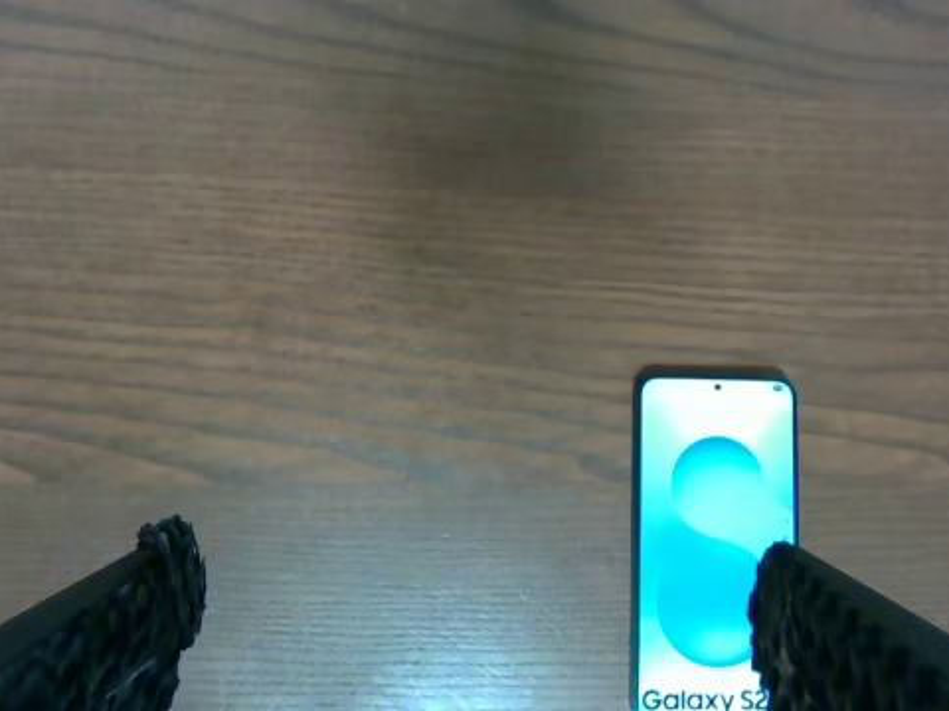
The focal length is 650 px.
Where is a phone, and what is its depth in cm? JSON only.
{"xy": [716, 413], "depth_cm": 29.1}
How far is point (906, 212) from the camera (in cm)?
31.6
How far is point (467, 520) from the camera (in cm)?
28.9
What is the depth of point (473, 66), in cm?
30.8
